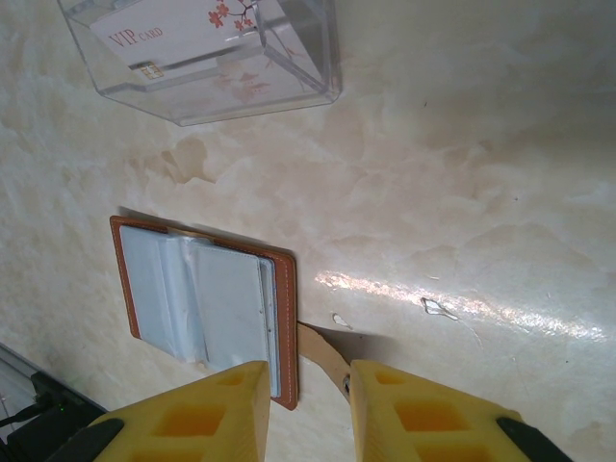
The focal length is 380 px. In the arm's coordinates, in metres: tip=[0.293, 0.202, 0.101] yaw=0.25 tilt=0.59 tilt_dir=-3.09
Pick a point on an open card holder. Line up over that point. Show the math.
Open card holder: pixel (288, 327)
Going straight down, the gripper lands at: (423, 257)
Gap right in the picture ≈ -0.069 m
Gap up in the picture ≈ -0.057 m
Picture right, in the arm's axes = (cos(yaw), sin(yaw)) = (cos(0.25), sin(0.25)) = (0.969, 0.247)
Picture up, in the arm's axes = (-sin(yaw), cos(yaw)) = (-0.247, 0.969)
Move = gap right · picture right + gap up · picture up = -0.069 · (0.969, 0.247) + (-0.057) · (-0.247, 0.969) = (-0.053, -0.072) m
Goal = tip + move = (0.293, 0.202) + (-0.053, -0.072) = (0.240, 0.130) m
Length of the move = √((-0.053)² + (-0.072)²) = 0.089 m
Lined up to begin with (within 0.02 m)? 0.089 ≥ 0.02, so no
